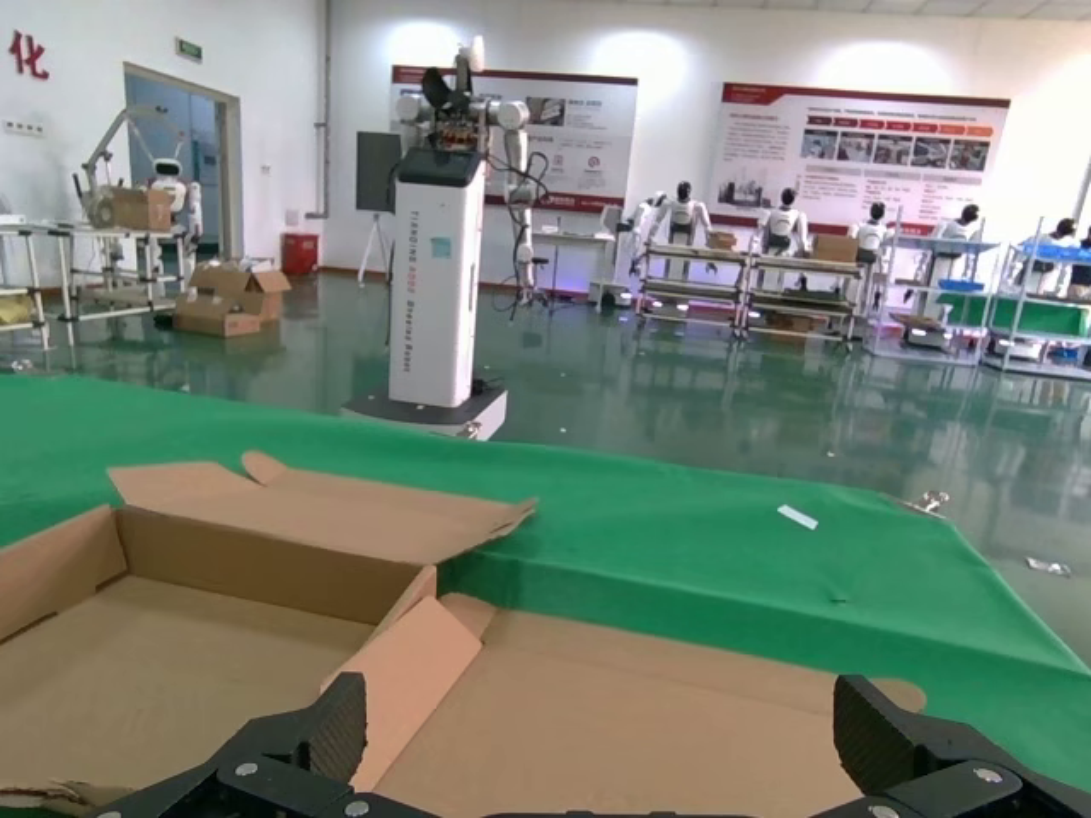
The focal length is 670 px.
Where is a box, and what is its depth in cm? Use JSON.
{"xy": [831, 247], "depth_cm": 564.3}
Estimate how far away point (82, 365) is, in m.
3.751
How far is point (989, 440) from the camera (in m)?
3.668
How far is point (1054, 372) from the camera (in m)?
5.243
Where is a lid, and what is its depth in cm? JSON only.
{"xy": [396, 524], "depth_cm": 58.1}
